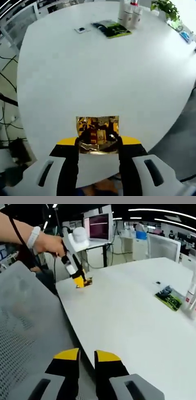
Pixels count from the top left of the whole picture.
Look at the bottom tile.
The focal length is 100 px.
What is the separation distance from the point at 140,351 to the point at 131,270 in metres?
0.47

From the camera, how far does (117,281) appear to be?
0.46 metres

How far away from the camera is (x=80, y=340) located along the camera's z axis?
0.24 m

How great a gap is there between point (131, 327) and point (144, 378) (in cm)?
14.1

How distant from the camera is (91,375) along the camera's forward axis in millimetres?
171

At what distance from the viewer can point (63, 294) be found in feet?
1.32

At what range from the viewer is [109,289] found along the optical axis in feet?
1.34

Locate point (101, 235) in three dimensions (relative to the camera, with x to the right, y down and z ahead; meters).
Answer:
(0.041, -0.524, 0.669)

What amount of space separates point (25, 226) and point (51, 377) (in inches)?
12.75

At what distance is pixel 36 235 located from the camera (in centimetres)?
19.0

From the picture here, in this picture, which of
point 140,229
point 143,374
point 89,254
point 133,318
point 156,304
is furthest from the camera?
point 140,229

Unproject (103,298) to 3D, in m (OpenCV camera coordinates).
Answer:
(0.021, -0.012, 0.365)

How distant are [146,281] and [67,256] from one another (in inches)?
14.87

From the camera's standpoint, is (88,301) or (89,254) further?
(89,254)

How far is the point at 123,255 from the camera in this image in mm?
3340

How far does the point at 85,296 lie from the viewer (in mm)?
384

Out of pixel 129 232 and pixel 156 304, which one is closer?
pixel 156 304
